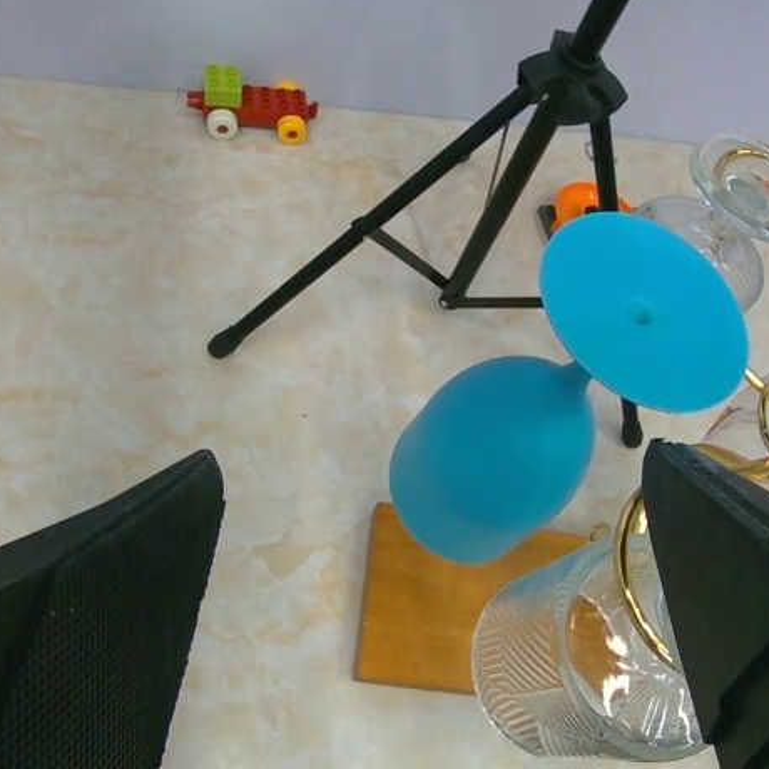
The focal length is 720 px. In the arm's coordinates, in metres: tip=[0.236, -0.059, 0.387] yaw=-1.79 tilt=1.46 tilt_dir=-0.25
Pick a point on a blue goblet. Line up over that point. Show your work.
Blue goblet: pixel (490, 458)
Spot straight below the gripper: (273, 718)
Gap right in the image ≈ 0.056 m
Gap up in the image ≈ 0.068 m
Image right, in the arm's axes = (cos(yaw), sin(yaw)) = (cos(-1.79), sin(-1.79)) = (-0.217, -0.976)
Image up, in the arm's axes = (-sin(yaw), cos(yaw)) = (0.976, -0.217)
Move = gap right × image right + gap up × image up = 0.056 × (-0.217, -0.976) + 0.068 × (0.976, -0.217) = (0.054, -0.069) m
New position = tip + move = (0.236, -0.059) + (0.054, -0.069) = (0.290, -0.128) m
Length of the move = √(0.054² + (-0.069)²) = 0.088 m
Lined up to begin with (within 0.02 m)? 0.088 ≥ 0.02, so no
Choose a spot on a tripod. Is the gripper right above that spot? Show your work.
Tripod: pixel (569, 84)
Spot straight below the gripper: (273, 718)
Gap right in the image ≈ 0.103 m
Gap up in the image ≈ 0.304 m
Image right, in the arm's axes = (cos(yaw), sin(yaw)) = (cos(-1.79), sin(-1.79)) = (-0.217, -0.976)
Image up, in the arm's axes = (-sin(yaw), cos(yaw)) = (0.976, -0.217)
Move = gap right × image right + gap up × image up = 0.103 × (-0.217, -0.976) + 0.304 × (0.976, -0.217) = (0.274, -0.166) m
New position = tip + move = (0.236, -0.059) + (0.274, -0.166) = (0.510, -0.225) m
Length of the move = √(0.274² + (-0.166)²) = 0.320 m
Lined up (within 0.02 m)? 0.320 ≥ 0.02, so no
